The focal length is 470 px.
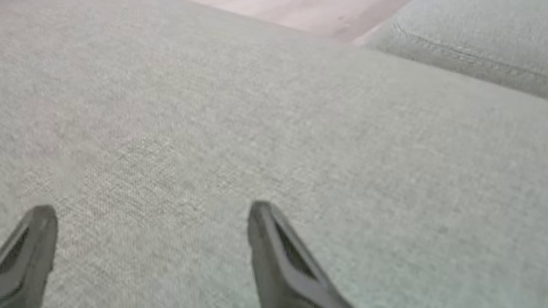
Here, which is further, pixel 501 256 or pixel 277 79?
pixel 277 79

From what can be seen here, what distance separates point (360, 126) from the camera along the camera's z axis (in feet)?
0.67

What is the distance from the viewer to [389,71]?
273 mm

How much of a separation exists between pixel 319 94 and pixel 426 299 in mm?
114

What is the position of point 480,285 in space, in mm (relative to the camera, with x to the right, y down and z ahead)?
(53, 35, 140)

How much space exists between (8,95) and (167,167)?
0.09m

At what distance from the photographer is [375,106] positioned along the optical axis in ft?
0.74

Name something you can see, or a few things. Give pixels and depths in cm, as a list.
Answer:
- wide cushion [106,162]: 15.7 cm

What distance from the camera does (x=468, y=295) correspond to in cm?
13.6

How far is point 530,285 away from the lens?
0.14 metres

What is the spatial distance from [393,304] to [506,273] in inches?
1.45

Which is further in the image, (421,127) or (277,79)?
(277,79)

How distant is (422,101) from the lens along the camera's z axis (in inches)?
9.38

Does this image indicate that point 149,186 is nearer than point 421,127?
Yes

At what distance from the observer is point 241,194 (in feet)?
0.51

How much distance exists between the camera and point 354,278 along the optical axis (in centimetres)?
13.3

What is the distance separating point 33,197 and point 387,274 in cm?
10.7

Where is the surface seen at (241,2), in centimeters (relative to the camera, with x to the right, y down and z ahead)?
(-11.1, -49.5, 158.6)
